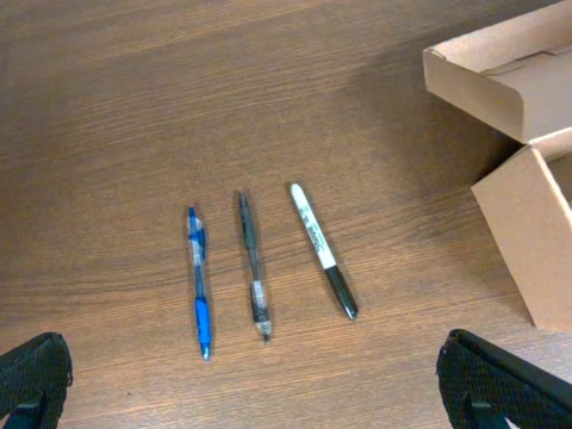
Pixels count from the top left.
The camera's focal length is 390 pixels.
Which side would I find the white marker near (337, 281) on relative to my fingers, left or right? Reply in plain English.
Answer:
The answer is right.
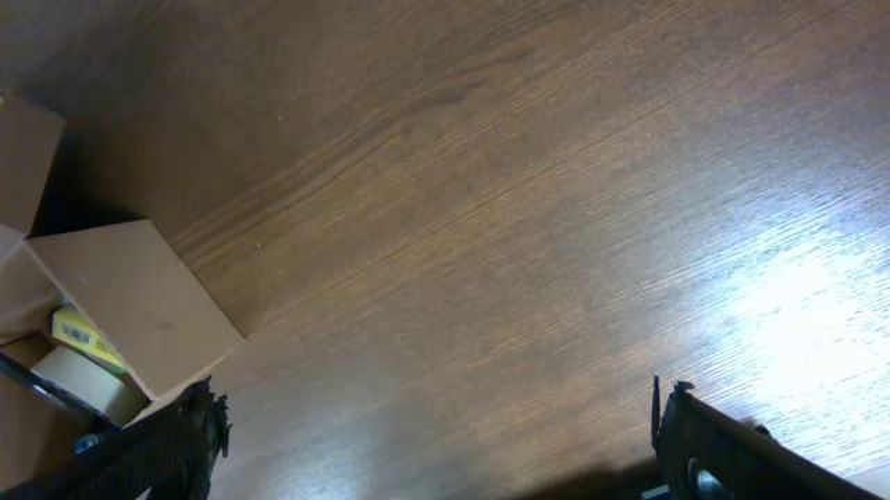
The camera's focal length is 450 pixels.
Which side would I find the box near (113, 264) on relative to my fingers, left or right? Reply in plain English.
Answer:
The answer is left.
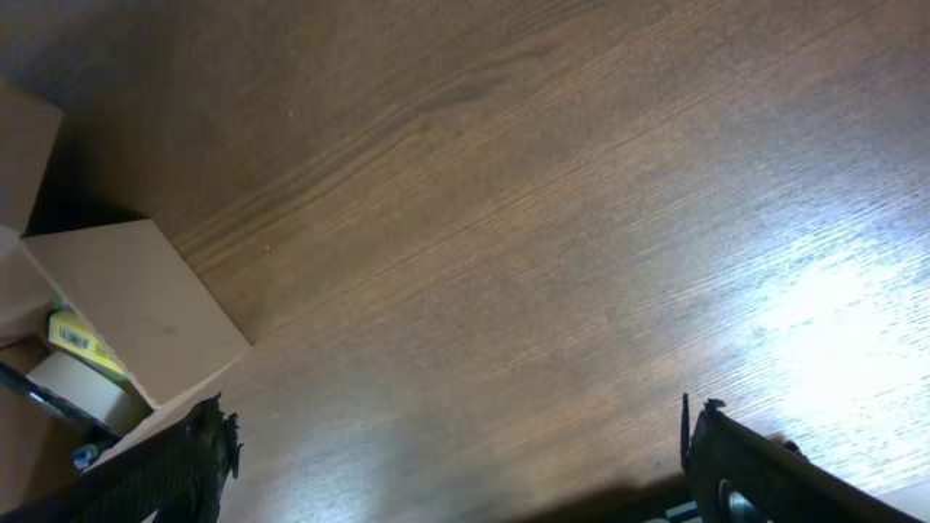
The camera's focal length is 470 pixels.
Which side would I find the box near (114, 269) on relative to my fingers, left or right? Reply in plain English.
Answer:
The answer is left.
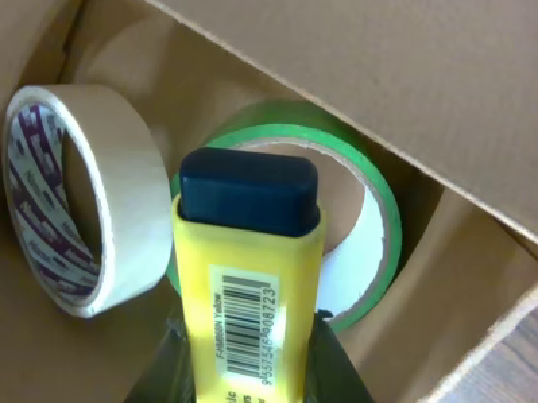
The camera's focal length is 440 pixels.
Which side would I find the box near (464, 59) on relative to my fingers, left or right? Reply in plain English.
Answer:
The answer is right.
